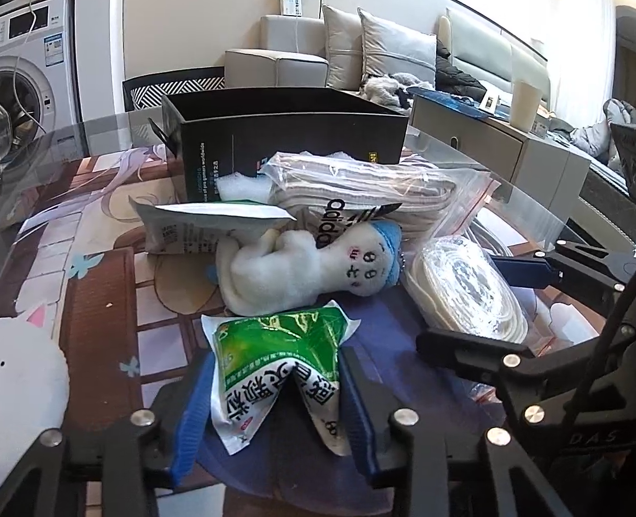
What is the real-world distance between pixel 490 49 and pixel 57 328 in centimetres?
281.0

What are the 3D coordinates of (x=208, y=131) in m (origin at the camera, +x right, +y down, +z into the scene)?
(-0.059, -0.072, 0.161)

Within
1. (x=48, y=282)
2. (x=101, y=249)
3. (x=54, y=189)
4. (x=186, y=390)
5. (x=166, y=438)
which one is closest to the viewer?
(x=166, y=438)

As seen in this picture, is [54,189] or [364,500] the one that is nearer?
[364,500]

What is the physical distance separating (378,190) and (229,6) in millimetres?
1692

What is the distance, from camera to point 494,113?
759 mm

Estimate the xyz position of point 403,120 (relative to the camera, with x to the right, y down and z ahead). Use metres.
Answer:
(0.070, -0.109, 0.234)

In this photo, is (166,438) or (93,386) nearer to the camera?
(166,438)

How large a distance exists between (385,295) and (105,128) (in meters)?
0.509

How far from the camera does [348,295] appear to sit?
0.174 meters

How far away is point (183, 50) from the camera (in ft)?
4.143

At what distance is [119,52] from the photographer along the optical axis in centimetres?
94.9

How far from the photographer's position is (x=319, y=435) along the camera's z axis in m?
0.110

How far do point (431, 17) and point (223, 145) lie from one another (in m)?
2.319

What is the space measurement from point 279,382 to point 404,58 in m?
1.613

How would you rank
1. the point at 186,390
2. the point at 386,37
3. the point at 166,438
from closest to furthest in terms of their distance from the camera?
the point at 166,438, the point at 186,390, the point at 386,37

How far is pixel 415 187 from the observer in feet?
0.510

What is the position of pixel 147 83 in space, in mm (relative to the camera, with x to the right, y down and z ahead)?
(-806, -886, 1252)

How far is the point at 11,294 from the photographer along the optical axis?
5.10 inches

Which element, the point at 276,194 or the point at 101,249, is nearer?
the point at 276,194

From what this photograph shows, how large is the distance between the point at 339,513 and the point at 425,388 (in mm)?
68

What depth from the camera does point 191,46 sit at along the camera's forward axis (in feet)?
4.157

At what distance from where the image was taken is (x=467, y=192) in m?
0.159
